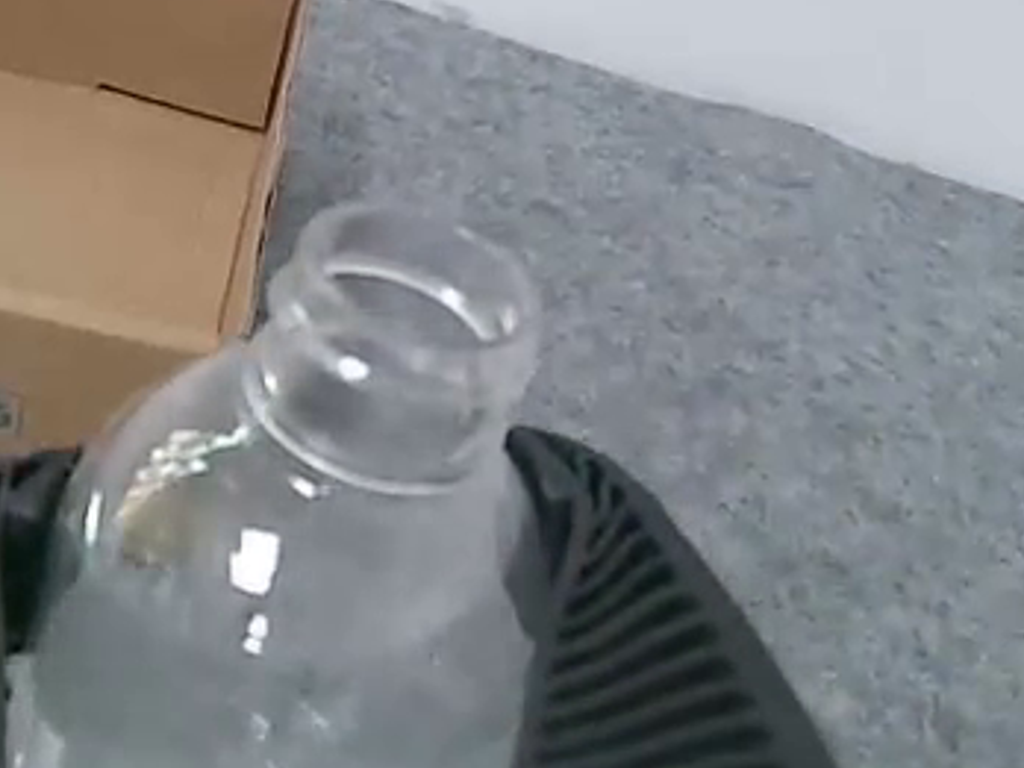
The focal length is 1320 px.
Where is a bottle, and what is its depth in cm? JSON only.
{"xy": [269, 701], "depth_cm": 11.0}
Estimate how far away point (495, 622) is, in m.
0.114
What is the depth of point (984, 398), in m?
0.419
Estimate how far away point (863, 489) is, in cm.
37.0
